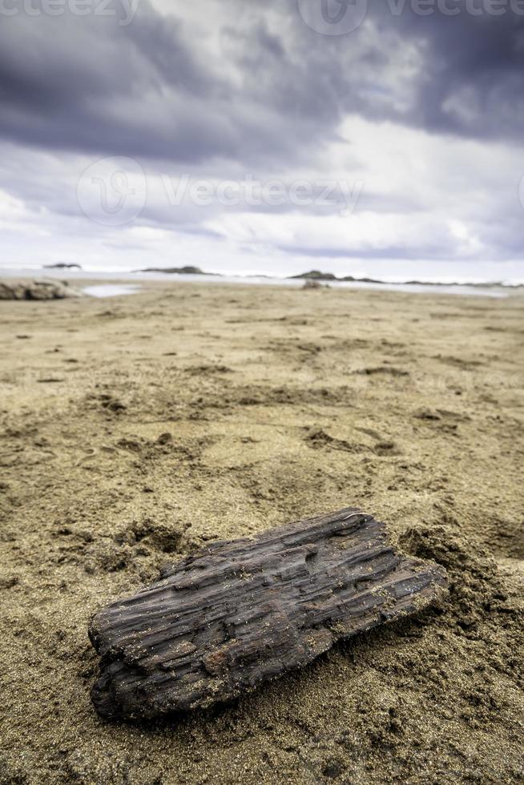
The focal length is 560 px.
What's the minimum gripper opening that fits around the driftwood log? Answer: It measures about 14.8 centimetres.
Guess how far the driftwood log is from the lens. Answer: Approximately 56.2 centimetres.
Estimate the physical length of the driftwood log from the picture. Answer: I'd say 37.0 centimetres.
